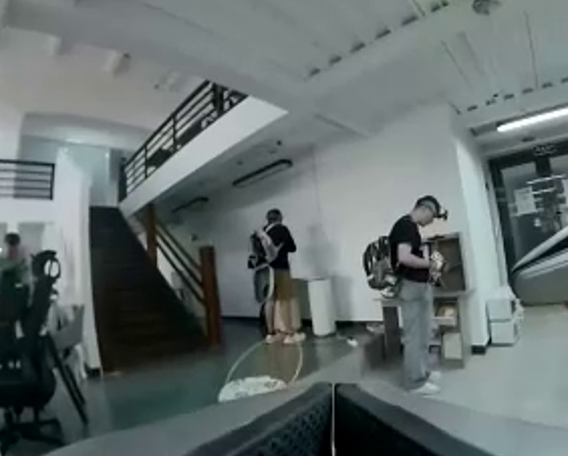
**Question:** Which is farther away in this picture, point column 470, row 247 or point column 75, row 29?
**Answer:** The more distant is point column 470, row 247.

**Question:** does point column 357, row 333 sit further than 20 ft away from the lens
Write 1 for yes and 0 for no.
**Answer:** 0

**Question:** camera to point column 146, row 309 longer than camera to point column 411, row 128? Write 1 for yes and 0 for no.
**Answer:** 1

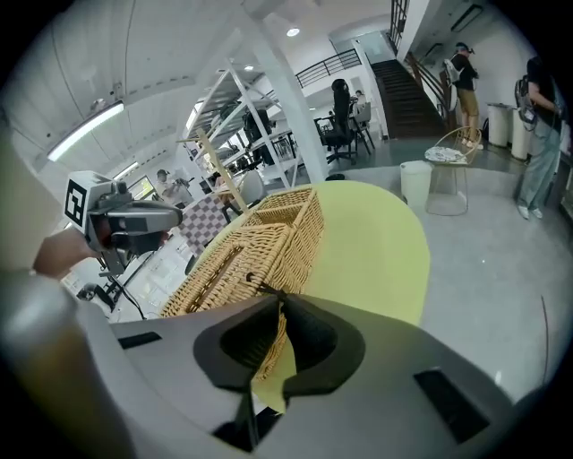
**Question:** Which is farther away in this picture, point column 323, row 260 or point column 374, row 166?
**Answer:** The more distant is point column 374, row 166.

**Question:** does point column 288, row 103 sit further than 9.5 ft away from the lens
Write 1 for yes and 0 for no.
**Answer:** 0

**Question:** camera to point column 334, row 297 longer than camera to point column 297, row 181? Write 1 for yes and 0 for no.
**Answer:** 0

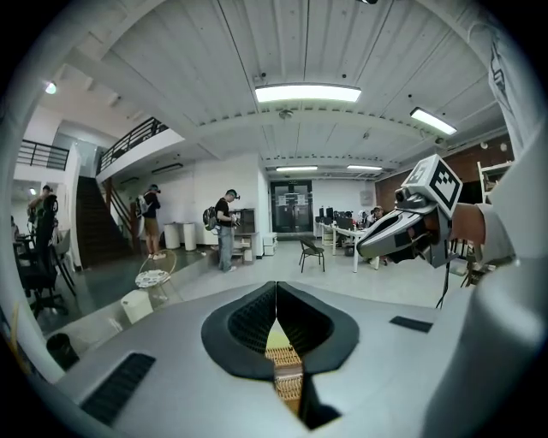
**Question:** Which is farther away in this picture, point column 311, row 134 or point column 336, row 115?
**Answer:** The more distant is point column 311, row 134.

**Question:** does point column 341, row 283 sit further than 4 ft away from the lens
Write 1 for yes and 0 for no.
**Answer:** 1

**Question:** camera to point column 358, row 166 longer than camera to point column 386, row 201? Write 1 for yes and 0 for no.
**Answer:** 0

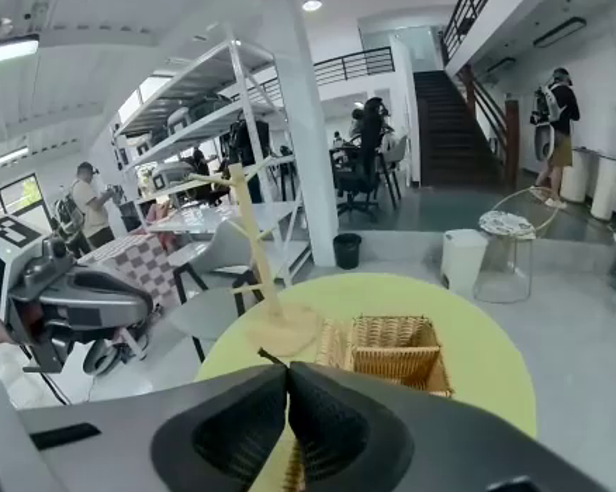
**Question:** Which is farther away in this picture, point column 217, row 73 or point column 199, row 242?
**Answer:** The more distant is point column 199, row 242.

**Question:** does point column 296, row 111 sit further than 2 ft away from the lens
Write 1 for yes and 0 for no.
**Answer:** 1

**Question:** camera to point column 343, row 281 longer than camera to point column 301, row 117? Write 1 for yes and 0 for no.
**Answer:** 0

